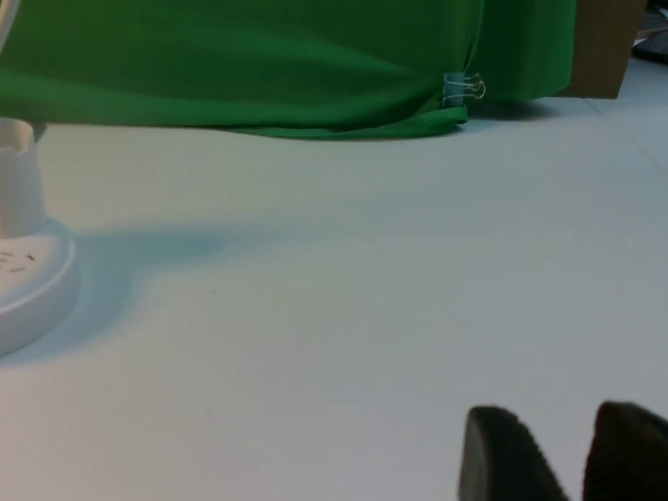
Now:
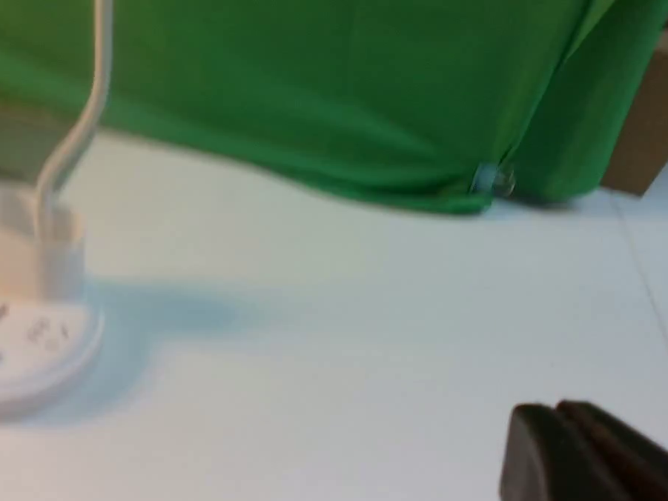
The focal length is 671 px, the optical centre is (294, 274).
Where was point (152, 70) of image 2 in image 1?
[93, 59]
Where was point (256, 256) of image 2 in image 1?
[235, 194]
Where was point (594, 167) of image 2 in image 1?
[561, 64]
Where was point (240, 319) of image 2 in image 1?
[229, 242]
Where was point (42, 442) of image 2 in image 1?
[24, 373]
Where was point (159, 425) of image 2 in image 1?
[158, 339]
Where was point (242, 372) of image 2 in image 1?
[241, 282]
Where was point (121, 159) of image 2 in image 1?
[78, 146]
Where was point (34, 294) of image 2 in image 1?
out of view
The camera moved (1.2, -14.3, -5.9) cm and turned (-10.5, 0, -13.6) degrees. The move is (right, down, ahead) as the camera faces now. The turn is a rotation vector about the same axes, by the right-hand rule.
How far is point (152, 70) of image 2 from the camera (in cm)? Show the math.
In image 1: (93, 59)
Lens distortion: small
With the camera's turn undone = (93, 59) rotated by (10.5, 0, 13.6) degrees = (152, -132)
Parallax in y = -132 - 70 = -202 px
Pixels from centre = -132 - 274 = -406 px
Depth = (focal length · move down - pixels from centre · move ahead) / parallax = (671 · (-14.3) - (-406) · (-5.9)) / (-202) = (-9595.3 - 2395.4) / (-202) = -11990.7 / (-202) = 59.4 cm
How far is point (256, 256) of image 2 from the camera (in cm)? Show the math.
In image 1: (235, 194)
Lens distortion: small
With the camera's turn undone = (235, 194) rotated by (10.5, 0, 13.6) degrees = (269, 54)
Parallax in y = 54 - 256 = -202 px
Pixels from centre = 54 - 274 = -220 px
Depth = (focal length · move down - pixels from centre · move ahead) / parallax = (671 · (-14.3) - (-220) · (-5.9)) / (-202) = (-9595.3 - 1298) / (-202) = -10893.3 / (-202) = 53.9 cm
